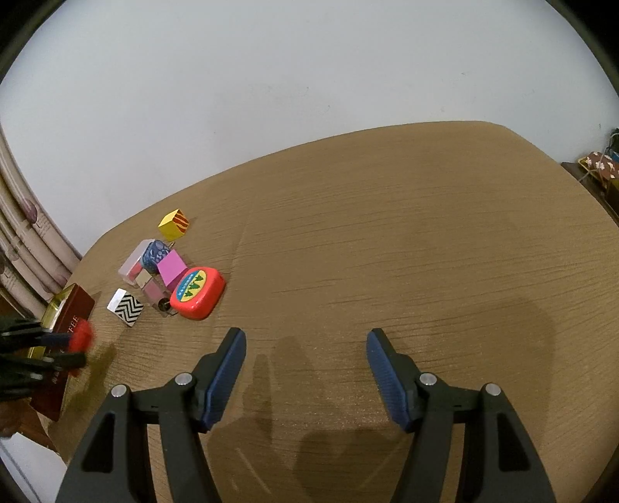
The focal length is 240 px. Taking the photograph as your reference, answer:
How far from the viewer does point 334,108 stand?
38.3 cm

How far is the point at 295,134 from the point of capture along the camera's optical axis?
17.00 inches

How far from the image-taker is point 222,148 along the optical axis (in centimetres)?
45.8

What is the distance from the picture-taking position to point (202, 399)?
0.066 meters

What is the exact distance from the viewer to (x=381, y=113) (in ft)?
1.245

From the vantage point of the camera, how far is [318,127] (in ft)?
1.362

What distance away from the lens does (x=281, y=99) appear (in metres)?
0.376

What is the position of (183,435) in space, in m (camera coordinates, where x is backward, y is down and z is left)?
(-0.048, 0.048, 0.036)

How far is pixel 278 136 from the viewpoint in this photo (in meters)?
0.437

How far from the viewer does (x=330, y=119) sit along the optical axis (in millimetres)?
401
